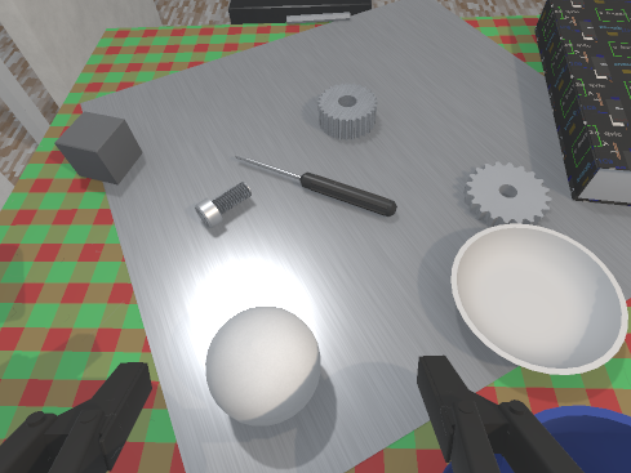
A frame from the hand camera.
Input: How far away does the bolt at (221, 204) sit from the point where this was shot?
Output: About 27.1 cm.
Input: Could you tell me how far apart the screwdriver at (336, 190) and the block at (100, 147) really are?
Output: About 16.3 cm.
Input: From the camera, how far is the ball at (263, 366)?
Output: About 17.0 cm.
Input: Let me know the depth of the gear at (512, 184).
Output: About 27.4 cm.
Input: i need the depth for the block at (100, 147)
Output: About 27.6 cm.
